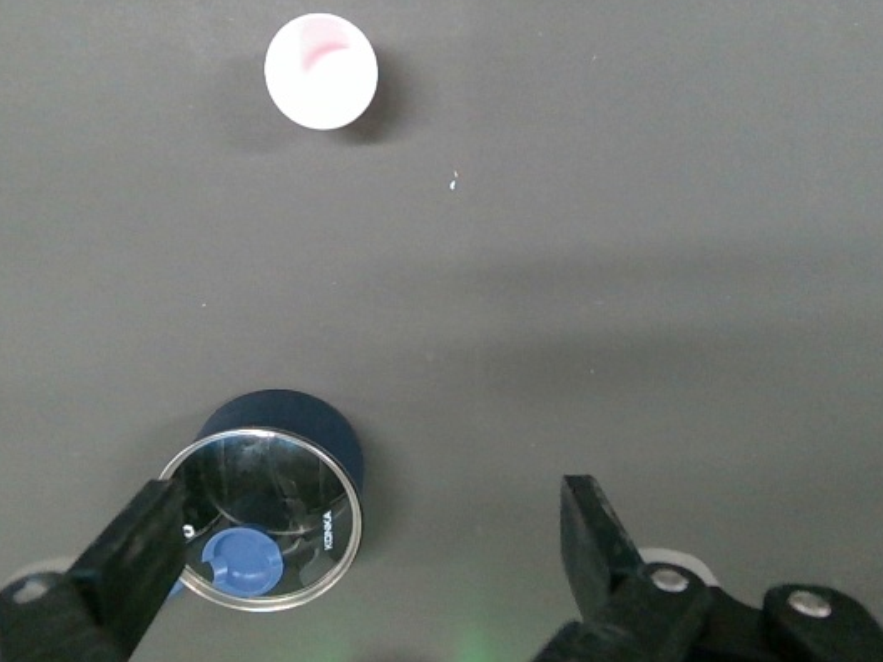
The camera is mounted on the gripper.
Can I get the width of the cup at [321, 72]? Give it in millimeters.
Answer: 77 mm
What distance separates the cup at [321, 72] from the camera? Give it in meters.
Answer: 0.478 m
